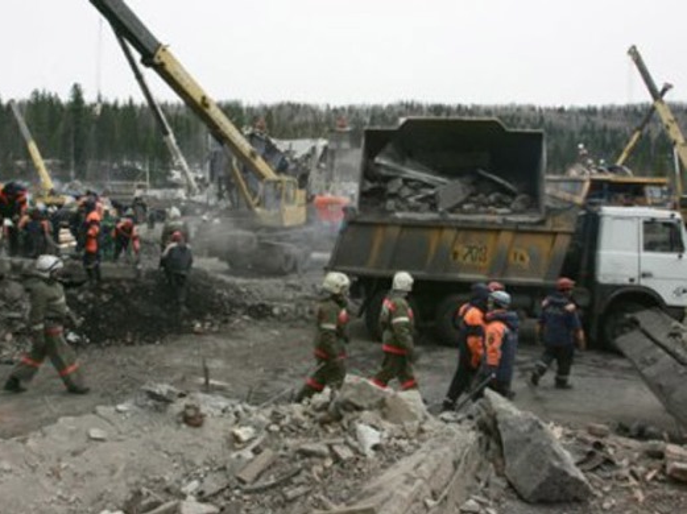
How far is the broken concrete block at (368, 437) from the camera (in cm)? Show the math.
Edges: (368, 424), (368, 456)
Actual size ~ 24.1 cm
Size in pixels = 456 - 424 = 32 px
Focal length ~ 830 px
Distance = focal length * actual size / size in pixels = 830 * 24.1 / 32 = 625.1 cm
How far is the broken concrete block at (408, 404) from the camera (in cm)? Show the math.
Edges: (383, 407), (426, 407)
Actual size ~ 35.3 cm
Size in pixels = 426 - 383 = 43 px
Distance = focal length * actual size / size in pixels = 830 * 35.3 / 43 = 681.4 cm
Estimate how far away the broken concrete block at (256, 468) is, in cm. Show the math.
Edges: (240, 482), (272, 450)
Actual size ~ 32.8 cm
Size in pixels = sqrt((272 - 240)**2 + (482 - 450)**2) = 45 px
Distance = focal length * actual size / size in pixels = 830 * 32.8 / 45 = 605.0 cm
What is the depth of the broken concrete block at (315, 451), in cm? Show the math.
Edges: (296, 449), (329, 452)
Actual size ~ 24.4 cm
Size in pixels = sqrt((329 - 296)**2 + (452 - 449)**2) = 33 px
Distance = focal length * actual size / size in pixels = 830 * 24.4 / 33 = 613.7 cm
